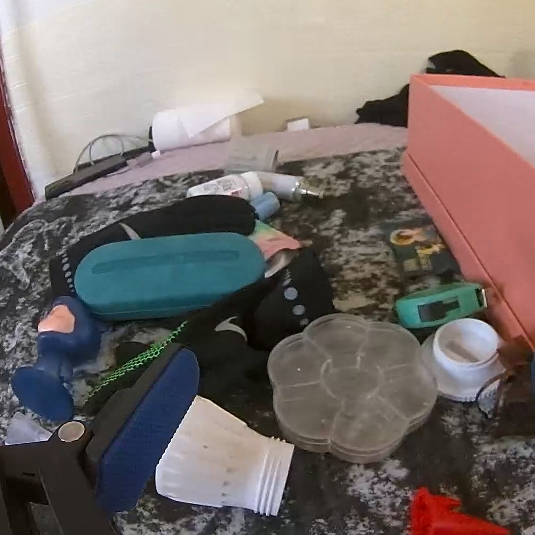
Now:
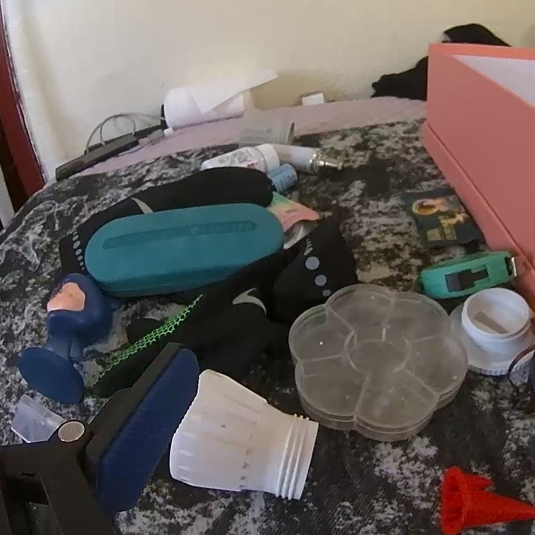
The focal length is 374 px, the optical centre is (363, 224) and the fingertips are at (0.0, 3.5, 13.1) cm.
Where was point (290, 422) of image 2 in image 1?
[268, 443]
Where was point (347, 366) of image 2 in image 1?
[323, 392]
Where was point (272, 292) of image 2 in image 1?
[253, 320]
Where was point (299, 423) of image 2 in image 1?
[276, 445]
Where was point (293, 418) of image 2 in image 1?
[270, 441]
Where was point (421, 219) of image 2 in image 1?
[398, 249]
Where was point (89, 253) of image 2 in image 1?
[78, 276]
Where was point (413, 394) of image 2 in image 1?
[385, 419]
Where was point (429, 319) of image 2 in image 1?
[402, 348]
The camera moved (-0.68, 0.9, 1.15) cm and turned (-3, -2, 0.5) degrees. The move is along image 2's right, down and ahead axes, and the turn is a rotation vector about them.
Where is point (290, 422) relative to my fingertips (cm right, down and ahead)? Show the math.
Same point in image 1: (268, 443)
Lens distortion: too large to triangulate
Depth ≈ 15.7 cm
Right of the camera ≈ -3.5 cm
Down from the camera ≈ 9.3 cm
Offset = (right, down, depth) - fingertips = (-3.5, 9.3, 15.7) - (0.0, 3.5, 13.1) = (-3.5, 5.8, 2.6) cm
Between the fingers? no
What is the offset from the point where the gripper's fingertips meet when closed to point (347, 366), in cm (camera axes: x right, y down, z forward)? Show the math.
Same point in image 1: (323, 392)
Lens distortion: too large to triangulate
Depth ≈ 19.7 cm
Right of the camera ≈ -0.9 cm
Down from the camera ≈ 7.9 cm
Offset = (right, down, depth) - fingertips = (-0.9, 7.9, 19.7) - (0.0, 3.5, 13.1) = (-0.9, 4.4, 6.6) cm
Between the fingers? no
